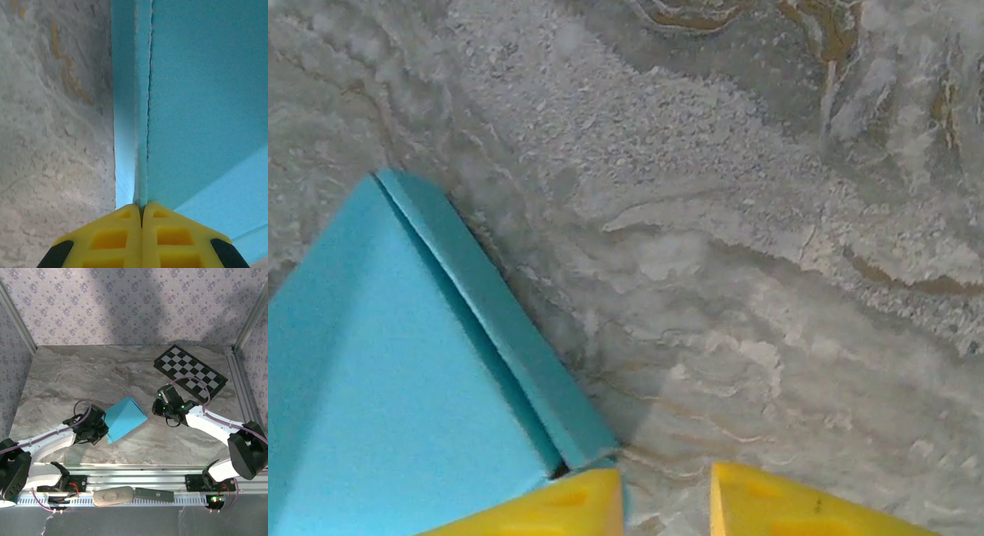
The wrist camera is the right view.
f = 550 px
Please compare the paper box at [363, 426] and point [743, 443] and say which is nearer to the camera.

Going with point [743, 443].

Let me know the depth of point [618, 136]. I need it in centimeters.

It's 20 cm away.

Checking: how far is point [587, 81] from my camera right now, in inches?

8 in or so.

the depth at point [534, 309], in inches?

Looks like 8 in.

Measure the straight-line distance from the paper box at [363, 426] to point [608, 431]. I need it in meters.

roughly 0.09 m

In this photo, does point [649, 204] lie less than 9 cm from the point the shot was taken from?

Nope.

